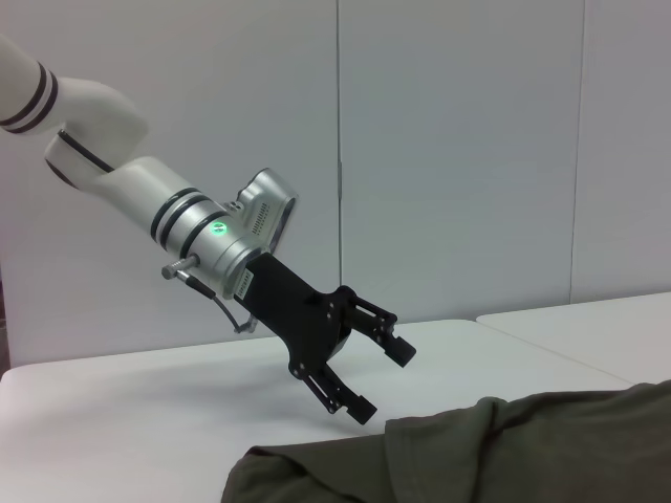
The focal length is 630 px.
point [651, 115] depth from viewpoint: 40.5in
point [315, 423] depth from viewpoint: 22.2in
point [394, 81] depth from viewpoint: 33.8in
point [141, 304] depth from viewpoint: 30.7in
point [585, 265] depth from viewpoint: 40.6in
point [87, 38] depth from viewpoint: 28.1in
